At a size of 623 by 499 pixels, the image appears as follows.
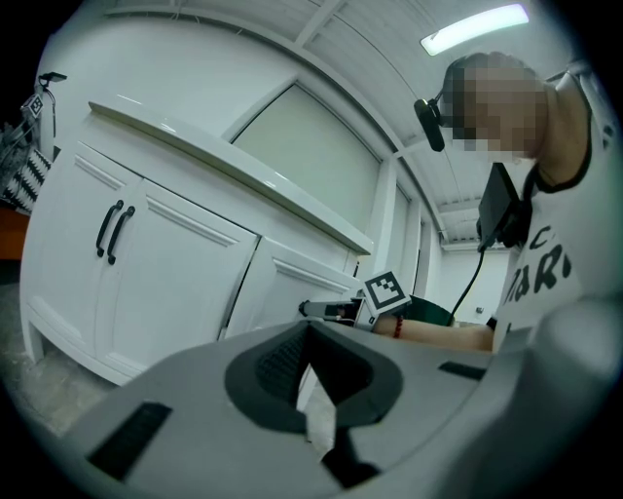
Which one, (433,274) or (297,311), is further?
(433,274)

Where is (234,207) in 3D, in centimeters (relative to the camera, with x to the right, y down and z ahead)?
(-17.2, -9.5, 30.2)

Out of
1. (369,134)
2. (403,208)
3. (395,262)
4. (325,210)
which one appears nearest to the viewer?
(325,210)

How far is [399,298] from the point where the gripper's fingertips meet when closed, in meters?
0.16

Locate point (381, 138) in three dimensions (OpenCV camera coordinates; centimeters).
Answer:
(96.1, -151.5, 162.5)

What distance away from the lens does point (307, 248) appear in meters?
0.40

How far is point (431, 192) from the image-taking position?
7.494ft

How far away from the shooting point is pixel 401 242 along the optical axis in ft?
6.95

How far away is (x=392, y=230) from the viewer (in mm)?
1960

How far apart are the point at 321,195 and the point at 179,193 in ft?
3.84

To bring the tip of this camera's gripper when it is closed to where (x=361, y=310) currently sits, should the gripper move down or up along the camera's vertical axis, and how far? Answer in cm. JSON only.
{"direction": "down", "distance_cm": 4.3}

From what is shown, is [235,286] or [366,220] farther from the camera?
[366,220]

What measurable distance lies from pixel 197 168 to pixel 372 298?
1.431 ft

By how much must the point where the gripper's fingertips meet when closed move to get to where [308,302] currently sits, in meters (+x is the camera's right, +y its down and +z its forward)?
(-0.014, 0.053, 0.172)

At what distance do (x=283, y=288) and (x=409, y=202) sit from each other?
2.98 metres

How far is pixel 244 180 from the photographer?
0.989 ft

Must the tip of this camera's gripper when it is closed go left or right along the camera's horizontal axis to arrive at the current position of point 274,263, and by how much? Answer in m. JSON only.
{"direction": "left", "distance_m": 0.077}

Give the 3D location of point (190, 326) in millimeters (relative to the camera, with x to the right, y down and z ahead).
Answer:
(-256, 163, 239)

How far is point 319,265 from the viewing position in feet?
1.06

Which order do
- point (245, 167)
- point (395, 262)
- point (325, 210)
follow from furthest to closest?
1. point (395, 262)
2. point (325, 210)
3. point (245, 167)

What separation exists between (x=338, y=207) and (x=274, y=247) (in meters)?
1.24

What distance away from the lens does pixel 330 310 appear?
0.822 ft

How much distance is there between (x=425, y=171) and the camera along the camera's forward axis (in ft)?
6.40

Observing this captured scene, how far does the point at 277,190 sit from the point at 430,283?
11.115ft

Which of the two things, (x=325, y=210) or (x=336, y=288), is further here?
(x=325, y=210)

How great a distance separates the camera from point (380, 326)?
20.5 cm

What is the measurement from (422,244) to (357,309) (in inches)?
129.48
